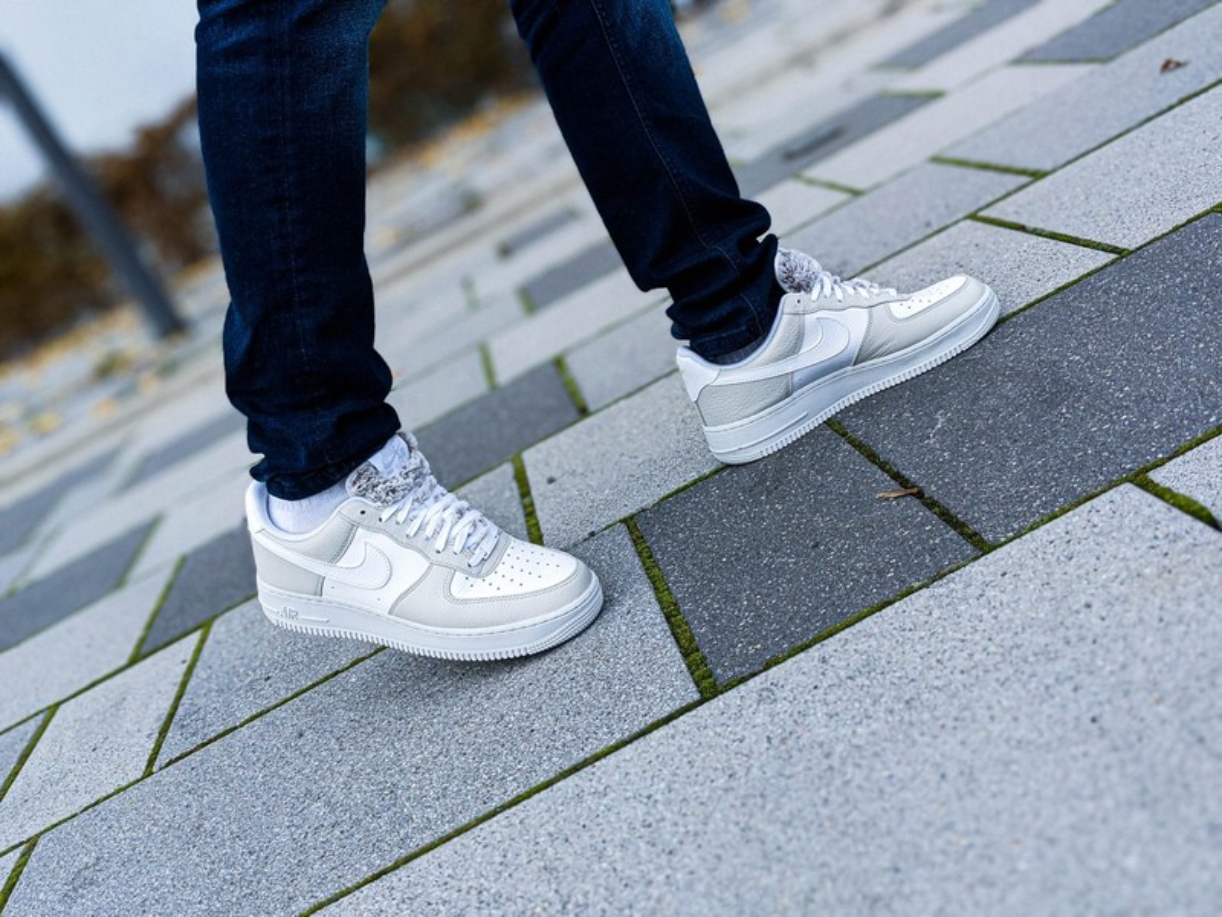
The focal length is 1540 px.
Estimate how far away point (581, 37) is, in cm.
122.9
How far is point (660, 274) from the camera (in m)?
1.294
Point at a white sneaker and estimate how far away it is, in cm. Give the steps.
Pixel: (417, 572)
Edge pixels: (252, 538), (601, 605)
Span in the image = √((601 − 252)² + (605 − 538)²) = 355 px
Physical span ≈ 28.9 cm
Distance = focal length × physical span ÷ span in the image = 1540 × 28.9 ÷ 355 = 125.4 cm
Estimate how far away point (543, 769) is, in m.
1.121
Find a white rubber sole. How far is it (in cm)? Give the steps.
Pixel: (429, 638)
Edge pixels: (268, 619), (588, 625)
Span in the image = √((588 − 268)² + (625 − 619)²) = 320 px
Physical span ≈ 26.1 cm
Distance = focal length × physical span ÷ span in the image = 1540 × 26.1 ÷ 320 = 125.6 cm
